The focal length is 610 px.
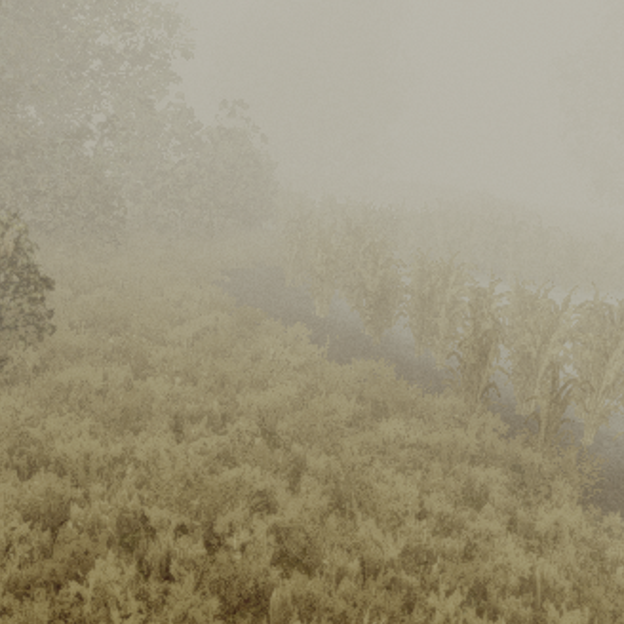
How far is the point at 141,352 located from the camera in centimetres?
934

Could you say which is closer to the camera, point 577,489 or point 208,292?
point 577,489

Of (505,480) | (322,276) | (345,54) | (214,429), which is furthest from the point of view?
(345,54)

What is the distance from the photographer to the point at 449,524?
637 centimetres

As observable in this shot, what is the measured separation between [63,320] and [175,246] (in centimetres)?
741

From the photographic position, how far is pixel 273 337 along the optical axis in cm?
1077

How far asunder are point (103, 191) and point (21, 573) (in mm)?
14216

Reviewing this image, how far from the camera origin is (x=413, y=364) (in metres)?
11.3

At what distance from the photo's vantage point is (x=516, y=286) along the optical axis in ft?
40.4

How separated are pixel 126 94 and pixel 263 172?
240 inches

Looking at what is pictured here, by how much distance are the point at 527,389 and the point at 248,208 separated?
15.0 metres

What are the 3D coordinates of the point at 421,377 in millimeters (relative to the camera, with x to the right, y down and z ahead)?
(1938, 1164, 10688)

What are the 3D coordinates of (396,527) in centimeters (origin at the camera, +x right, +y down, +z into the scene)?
(80, 204, 571)

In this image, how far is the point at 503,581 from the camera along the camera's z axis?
5244 millimetres

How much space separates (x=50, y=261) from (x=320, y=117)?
33.3m

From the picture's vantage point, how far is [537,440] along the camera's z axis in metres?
7.57

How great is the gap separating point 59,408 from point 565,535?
6.00 m

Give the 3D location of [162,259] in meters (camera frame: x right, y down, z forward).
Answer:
(-4.04, -1.41, 16.67)

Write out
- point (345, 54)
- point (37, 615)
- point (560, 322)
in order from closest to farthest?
point (37, 615) < point (560, 322) < point (345, 54)

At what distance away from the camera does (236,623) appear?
4870 millimetres

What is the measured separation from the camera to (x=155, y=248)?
16.8m

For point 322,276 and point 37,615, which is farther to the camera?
point 322,276
